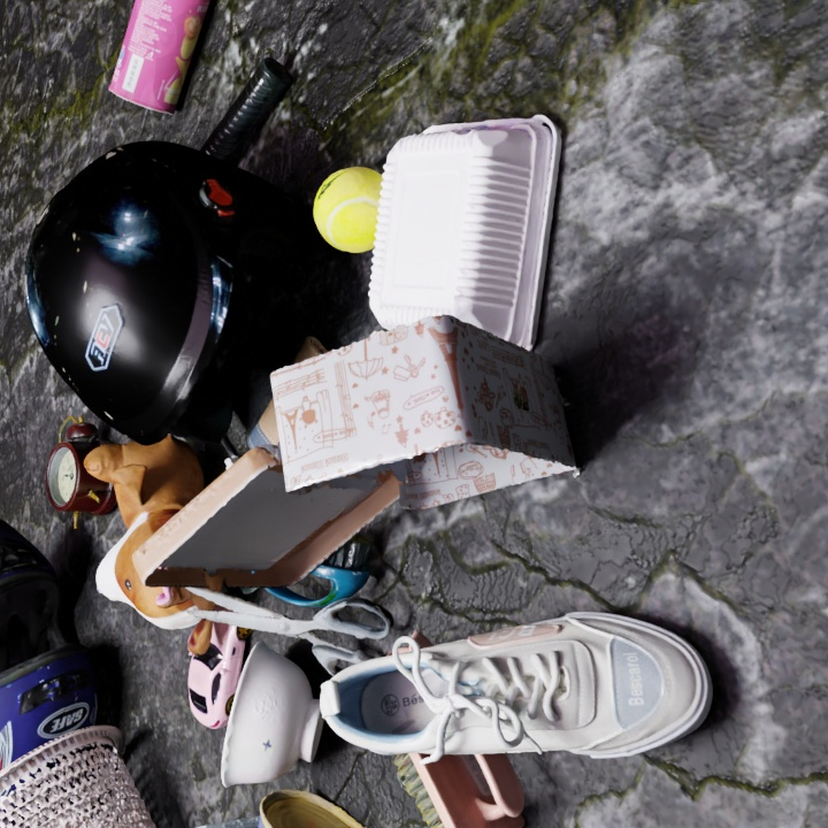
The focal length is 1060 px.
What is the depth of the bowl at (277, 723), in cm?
85.6
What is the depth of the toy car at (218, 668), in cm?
96.1
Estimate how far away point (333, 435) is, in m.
0.644
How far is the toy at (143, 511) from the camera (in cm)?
94.4
